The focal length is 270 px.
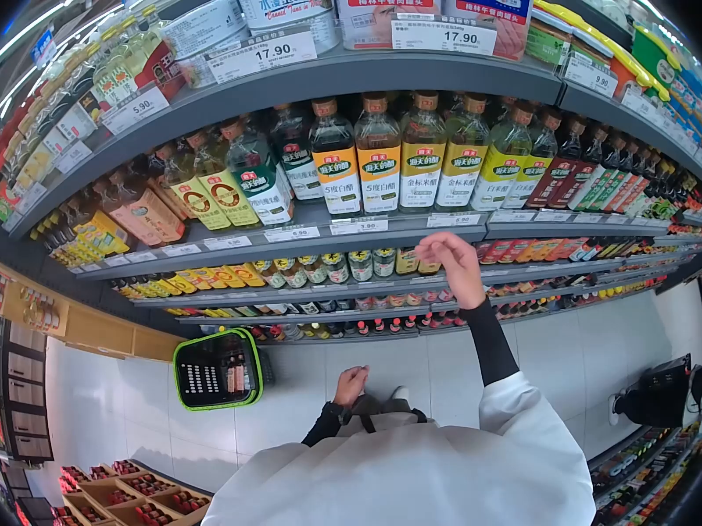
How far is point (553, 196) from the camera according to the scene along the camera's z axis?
419 mm

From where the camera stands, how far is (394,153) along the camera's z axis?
14.04 inches

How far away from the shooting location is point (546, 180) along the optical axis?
38.2 cm

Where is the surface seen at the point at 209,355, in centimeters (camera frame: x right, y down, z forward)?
(-87.4, 56.9, 142.4)

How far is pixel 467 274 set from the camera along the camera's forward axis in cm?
36.0

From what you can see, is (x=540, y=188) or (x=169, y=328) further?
(x=169, y=328)

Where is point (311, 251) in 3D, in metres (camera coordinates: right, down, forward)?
(-0.091, -0.028, 0.625)

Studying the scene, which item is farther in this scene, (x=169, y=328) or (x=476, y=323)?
(x=169, y=328)

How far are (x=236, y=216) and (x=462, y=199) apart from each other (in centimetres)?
41.5

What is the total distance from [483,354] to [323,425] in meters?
0.35

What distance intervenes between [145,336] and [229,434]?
0.83m

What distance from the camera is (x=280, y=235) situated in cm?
47.9

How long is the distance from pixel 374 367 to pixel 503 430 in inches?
41.91

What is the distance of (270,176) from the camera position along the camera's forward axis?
0.39m

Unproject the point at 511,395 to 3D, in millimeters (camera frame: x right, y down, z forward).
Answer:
(261, 209, 337)

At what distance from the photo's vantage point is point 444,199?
0.45m

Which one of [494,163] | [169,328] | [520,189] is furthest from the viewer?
[169,328]

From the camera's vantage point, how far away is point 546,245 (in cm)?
63.6

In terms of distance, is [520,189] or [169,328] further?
[169,328]

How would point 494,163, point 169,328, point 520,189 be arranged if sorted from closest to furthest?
point 494,163 → point 520,189 → point 169,328

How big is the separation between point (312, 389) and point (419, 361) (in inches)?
24.18

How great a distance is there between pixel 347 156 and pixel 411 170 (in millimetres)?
104

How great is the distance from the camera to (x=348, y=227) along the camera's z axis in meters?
0.47
